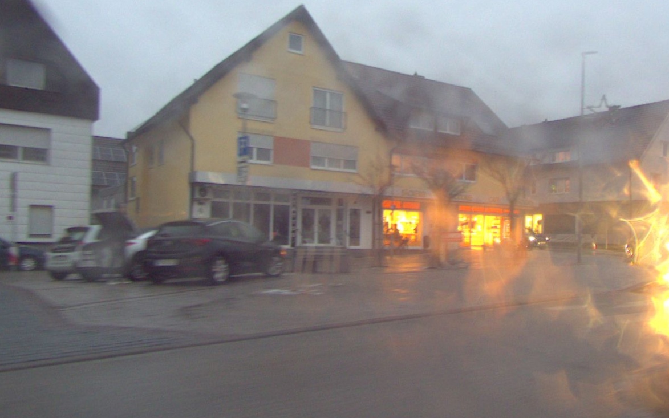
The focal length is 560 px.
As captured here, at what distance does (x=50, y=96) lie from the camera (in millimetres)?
24813

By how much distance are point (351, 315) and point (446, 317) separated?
1.39 metres

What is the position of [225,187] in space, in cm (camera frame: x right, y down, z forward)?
(-527, -100, 2753)

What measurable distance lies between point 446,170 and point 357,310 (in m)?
11.5

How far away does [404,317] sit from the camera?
27.0 ft

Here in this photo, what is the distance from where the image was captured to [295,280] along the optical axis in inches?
463

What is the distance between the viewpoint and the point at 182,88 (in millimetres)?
31820

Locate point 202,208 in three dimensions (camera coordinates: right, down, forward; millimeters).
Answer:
(-6264, -16, 27069)

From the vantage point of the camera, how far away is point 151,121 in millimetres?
30126

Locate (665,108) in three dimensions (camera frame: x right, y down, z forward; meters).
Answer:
(28.11, -8.23, 46.63)

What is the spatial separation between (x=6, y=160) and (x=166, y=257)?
16.1 m

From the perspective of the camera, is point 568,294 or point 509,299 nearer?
point 509,299

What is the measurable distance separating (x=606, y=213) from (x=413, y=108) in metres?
21.5

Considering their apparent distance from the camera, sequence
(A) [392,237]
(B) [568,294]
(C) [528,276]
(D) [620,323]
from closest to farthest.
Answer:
(D) [620,323], (B) [568,294], (C) [528,276], (A) [392,237]

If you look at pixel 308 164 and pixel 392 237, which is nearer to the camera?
pixel 308 164

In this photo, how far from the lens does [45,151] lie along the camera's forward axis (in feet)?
82.1

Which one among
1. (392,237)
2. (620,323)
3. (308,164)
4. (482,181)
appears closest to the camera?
(620,323)

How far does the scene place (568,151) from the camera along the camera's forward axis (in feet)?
164

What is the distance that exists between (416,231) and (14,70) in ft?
71.8

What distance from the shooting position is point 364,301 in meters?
9.27

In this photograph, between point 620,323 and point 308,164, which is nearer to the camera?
point 620,323

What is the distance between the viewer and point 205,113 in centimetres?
2719

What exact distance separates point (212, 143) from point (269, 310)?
20.1 metres
